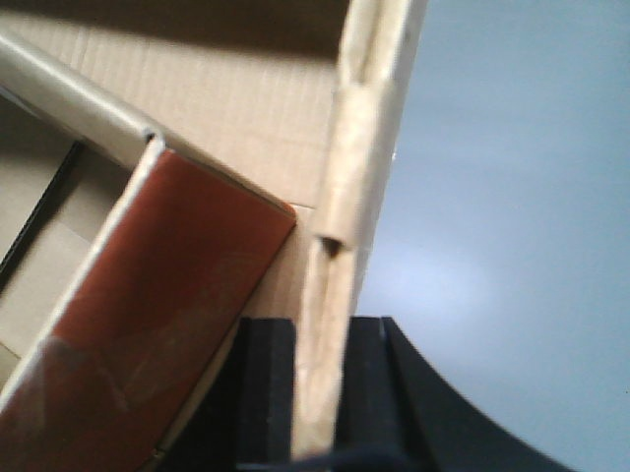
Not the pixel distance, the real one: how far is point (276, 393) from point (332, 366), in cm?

1.1

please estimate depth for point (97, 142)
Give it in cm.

15.7

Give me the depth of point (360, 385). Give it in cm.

8.7

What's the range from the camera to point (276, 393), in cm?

8.4

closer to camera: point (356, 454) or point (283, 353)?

point (356, 454)

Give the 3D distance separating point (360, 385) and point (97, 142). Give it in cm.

11.9

